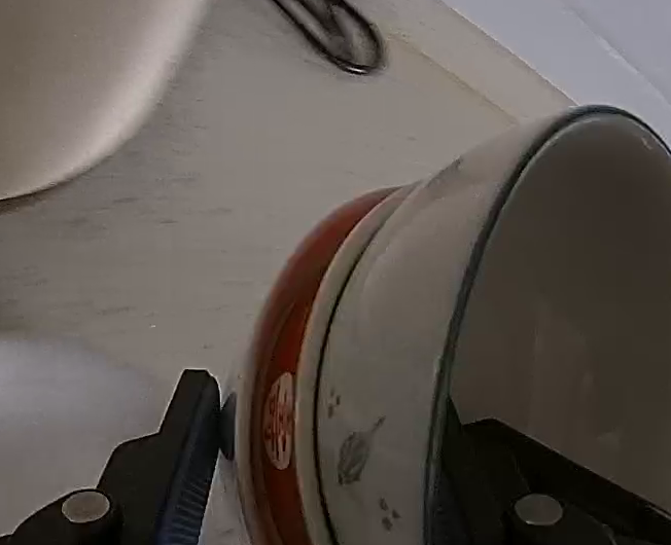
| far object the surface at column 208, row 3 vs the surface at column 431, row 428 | the surface at column 208, row 3 |
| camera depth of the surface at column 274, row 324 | 0.103 m |
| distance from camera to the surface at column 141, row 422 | 0.216 m |
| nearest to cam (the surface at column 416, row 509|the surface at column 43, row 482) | the surface at column 416, row 509 |
